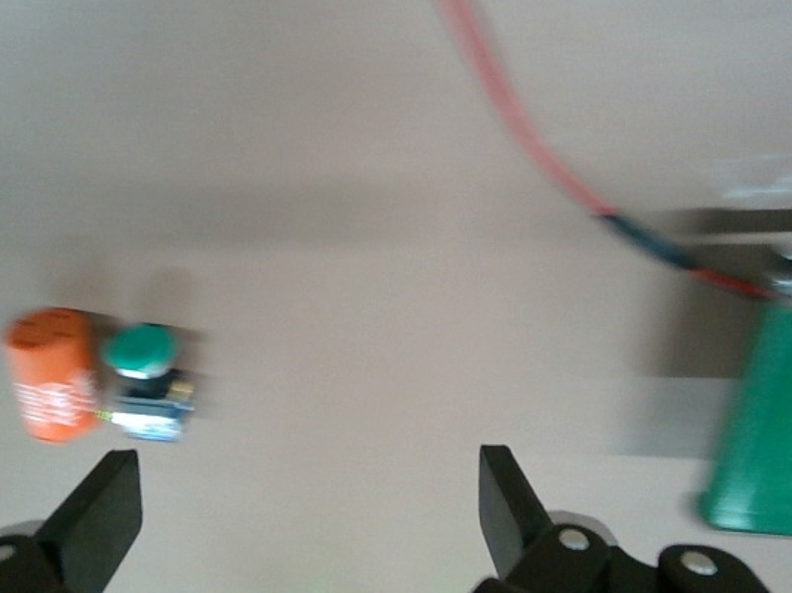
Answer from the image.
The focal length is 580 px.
### Based on the image, should the gripper go right or left to line up with the green cap seen at [141, 351]?
left

### what side of the orange cylinder is the gripper on, horizontally speaking, in this image?
right

### Would the fingertips overshoot the green cap seen at [141, 351] if the gripper advanced 10 inches?
yes

